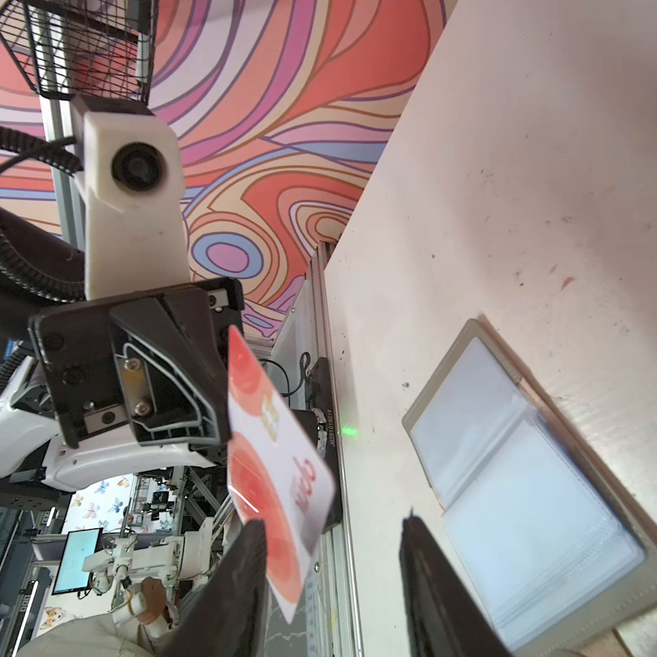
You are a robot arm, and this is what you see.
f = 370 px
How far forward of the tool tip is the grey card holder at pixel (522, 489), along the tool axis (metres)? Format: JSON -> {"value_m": 0.076}
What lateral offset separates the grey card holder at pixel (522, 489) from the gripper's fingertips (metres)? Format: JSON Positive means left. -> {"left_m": -0.103}
